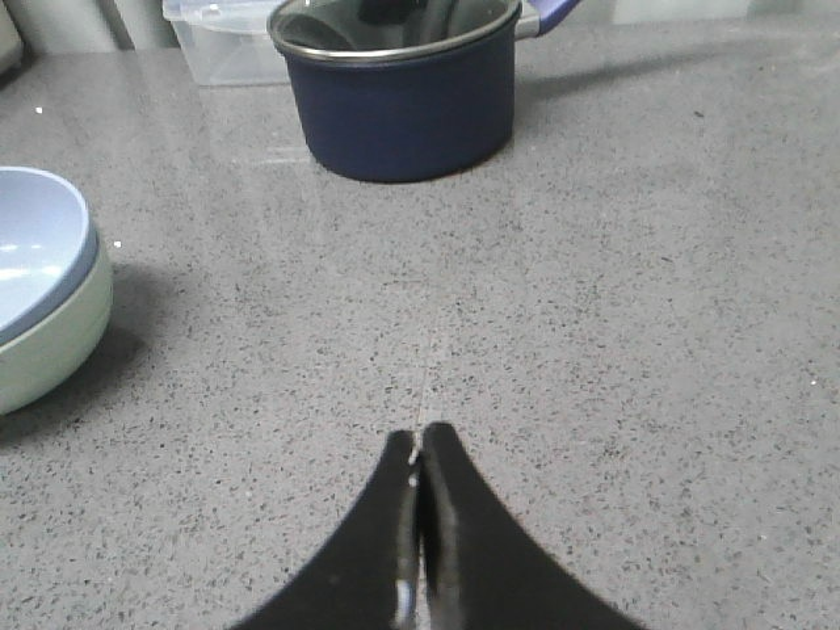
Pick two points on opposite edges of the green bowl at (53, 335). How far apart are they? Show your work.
Physical size ≈ 11.0 cm
Edge pixels: (56, 175), (56, 386)
Apparent size = 386 - 175 = 211 px
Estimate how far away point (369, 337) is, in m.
0.33
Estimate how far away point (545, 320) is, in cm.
33.0
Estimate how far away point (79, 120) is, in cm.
57.9
